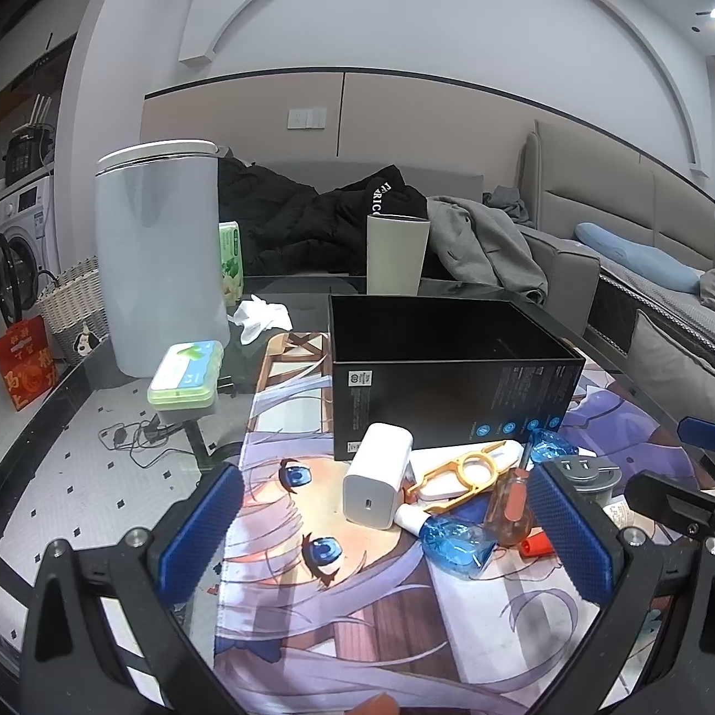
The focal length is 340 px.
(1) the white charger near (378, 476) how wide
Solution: About 3 cm, judging by the image.
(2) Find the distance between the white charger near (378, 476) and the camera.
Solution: Roughly 15 cm from the viewpoint.
